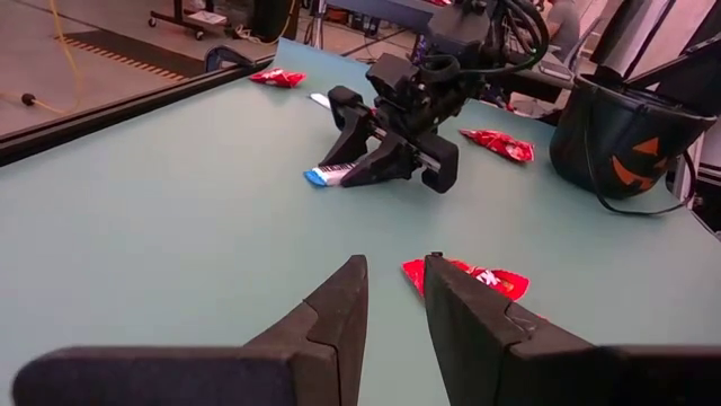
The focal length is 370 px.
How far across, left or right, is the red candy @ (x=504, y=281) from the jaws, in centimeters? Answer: right 10.2 centimeters
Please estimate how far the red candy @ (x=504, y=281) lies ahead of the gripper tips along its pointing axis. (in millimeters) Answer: 159 millimeters
